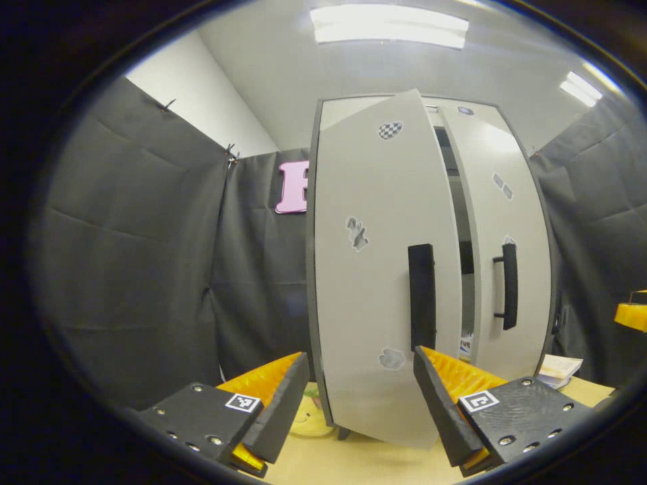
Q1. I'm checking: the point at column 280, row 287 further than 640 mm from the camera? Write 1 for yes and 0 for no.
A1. 1

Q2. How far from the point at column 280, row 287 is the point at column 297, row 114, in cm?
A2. about 297.0 cm

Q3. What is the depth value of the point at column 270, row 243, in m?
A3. about 1.368 m

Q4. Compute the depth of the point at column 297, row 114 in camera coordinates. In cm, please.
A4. about 279.1 cm

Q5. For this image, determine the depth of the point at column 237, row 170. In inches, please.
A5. about 64.8 in

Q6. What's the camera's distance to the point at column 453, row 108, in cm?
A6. about 48.1 cm

